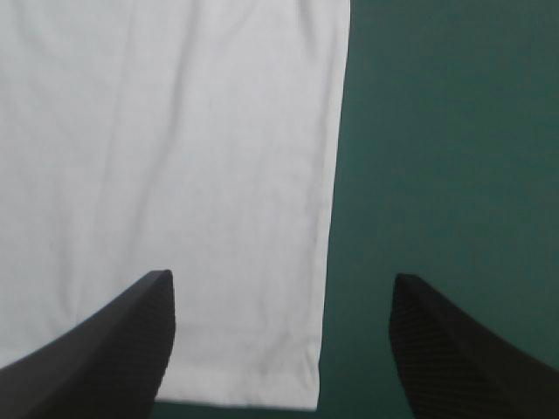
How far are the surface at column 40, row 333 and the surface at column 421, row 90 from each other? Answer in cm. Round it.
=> The distance is about 31cm.
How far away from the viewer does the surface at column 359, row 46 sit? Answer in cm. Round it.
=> Looks like 31cm.
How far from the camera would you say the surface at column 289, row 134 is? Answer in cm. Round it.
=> The surface at column 289, row 134 sits about 30cm away.
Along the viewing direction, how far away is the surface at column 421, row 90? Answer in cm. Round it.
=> The surface at column 421, row 90 sits about 31cm away.
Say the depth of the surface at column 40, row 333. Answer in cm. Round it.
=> About 29cm from the camera.
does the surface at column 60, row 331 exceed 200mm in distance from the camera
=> Yes.
